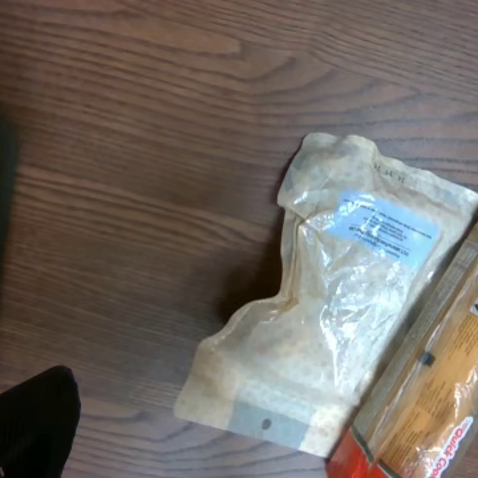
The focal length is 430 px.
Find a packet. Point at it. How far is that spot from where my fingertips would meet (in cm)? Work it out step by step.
Where the fingertips would meet: at (294, 393), depth ~ 9.5 cm
Packet: at (377, 217), depth ~ 28.5 cm
Forward = object depth - fingertip depth = 28.5 - 9.5 = 19.0 cm
Right of the fingertips ~ 5.3 cm
Down from the fingertips ~ -4.9 cm
Straight-line distance = sqrt(forward**2 + right**2 + down**2) = sqrt(19.0**2 + 5.3**2 + (-4.9)**2) = 20.3 cm
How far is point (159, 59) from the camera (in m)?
0.305
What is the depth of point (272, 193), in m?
0.318
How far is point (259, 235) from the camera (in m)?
0.321
